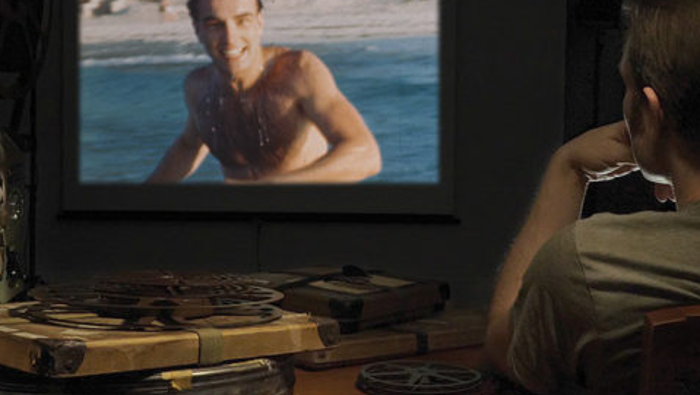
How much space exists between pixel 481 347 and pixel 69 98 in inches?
115

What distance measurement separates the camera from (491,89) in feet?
13.1

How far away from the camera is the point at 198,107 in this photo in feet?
13.5

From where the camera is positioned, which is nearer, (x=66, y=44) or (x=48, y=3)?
(x=48, y=3)

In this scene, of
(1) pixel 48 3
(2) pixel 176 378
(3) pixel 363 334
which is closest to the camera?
(2) pixel 176 378

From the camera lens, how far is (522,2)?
3.93 metres

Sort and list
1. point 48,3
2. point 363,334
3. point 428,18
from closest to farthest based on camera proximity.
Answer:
point 363,334 → point 48,3 → point 428,18

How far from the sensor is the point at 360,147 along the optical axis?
4103 millimetres

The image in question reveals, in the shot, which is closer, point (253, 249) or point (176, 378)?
point (176, 378)

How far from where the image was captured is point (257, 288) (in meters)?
1.20

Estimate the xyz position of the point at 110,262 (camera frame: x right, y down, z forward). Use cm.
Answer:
(-95, 26, 408)

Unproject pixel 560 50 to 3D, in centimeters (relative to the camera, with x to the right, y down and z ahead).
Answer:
(80, -56, 394)

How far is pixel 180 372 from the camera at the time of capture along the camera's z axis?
975 mm

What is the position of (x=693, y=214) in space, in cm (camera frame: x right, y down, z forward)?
(36, 2, 110)

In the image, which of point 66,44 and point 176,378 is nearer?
point 176,378

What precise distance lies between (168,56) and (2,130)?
2.53m

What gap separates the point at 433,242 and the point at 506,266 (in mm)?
2701

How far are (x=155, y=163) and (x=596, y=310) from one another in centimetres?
324

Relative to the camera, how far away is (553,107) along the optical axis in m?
3.97

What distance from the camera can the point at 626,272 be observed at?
1.06 metres

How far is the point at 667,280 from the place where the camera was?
1.05 meters

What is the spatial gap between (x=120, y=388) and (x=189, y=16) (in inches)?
129

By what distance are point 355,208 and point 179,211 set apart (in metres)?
0.70
